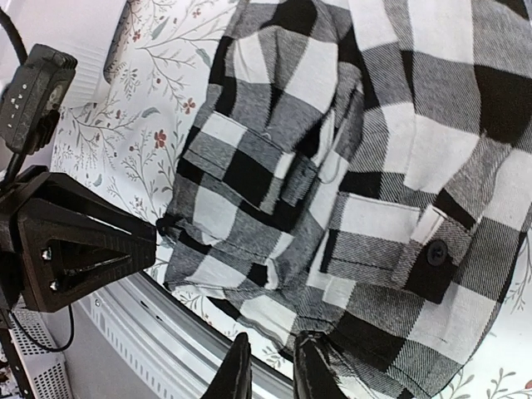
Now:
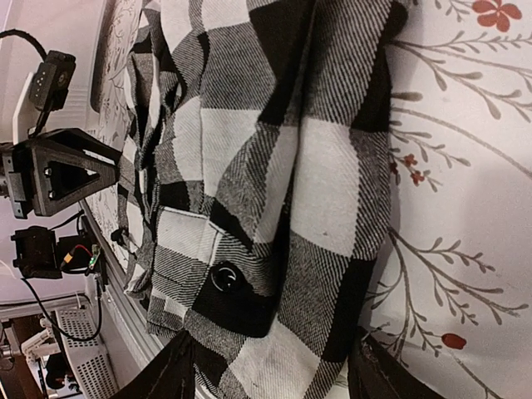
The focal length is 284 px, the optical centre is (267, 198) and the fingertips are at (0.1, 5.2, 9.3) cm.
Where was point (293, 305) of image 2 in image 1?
[474, 270]
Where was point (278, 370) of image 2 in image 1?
[461, 322]
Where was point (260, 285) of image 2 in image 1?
[461, 256]
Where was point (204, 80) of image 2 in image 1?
[418, 92]
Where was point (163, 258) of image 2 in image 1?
[354, 245]
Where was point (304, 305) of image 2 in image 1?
[486, 267]
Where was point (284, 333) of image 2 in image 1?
[464, 293]
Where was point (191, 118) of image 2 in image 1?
[408, 120]
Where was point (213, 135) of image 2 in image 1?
[424, 139]
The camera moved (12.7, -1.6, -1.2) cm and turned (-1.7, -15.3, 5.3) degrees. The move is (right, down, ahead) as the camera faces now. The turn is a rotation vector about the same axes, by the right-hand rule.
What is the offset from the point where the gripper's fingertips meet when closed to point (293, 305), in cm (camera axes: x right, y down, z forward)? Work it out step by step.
In image 1: (474, 270)
Lens distortion: too large to triangulate
Depth ≈ 9.5 cm
Right of the camera ≈ 0.9 cm
Down from the camera ≈ 3.8 cm
Offset = (right, down, depth) - fingertips = (0.9, 3.8, 9.5) - (0.1, 5.2, 9.3) = (0.8, -1.4, 0.2) cm
Would closing now pinch that exact spot? maybe
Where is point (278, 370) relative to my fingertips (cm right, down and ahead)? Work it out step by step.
In image 1: (461, 322)
Lens distortion: too large to triangulate
Depth ≈ 9.6 cm
Right of the camera ≈ 0.4 cm
Down from the camera ≈ 6.6 cm
Offset = (right, down, depth) - fingertips = (0.4, 6.6, 9.6) - (0.1, 5.2, 9.3) = (0.3, 1.4, 0.3) cm
Would closing now pinch that exact spot? maybe
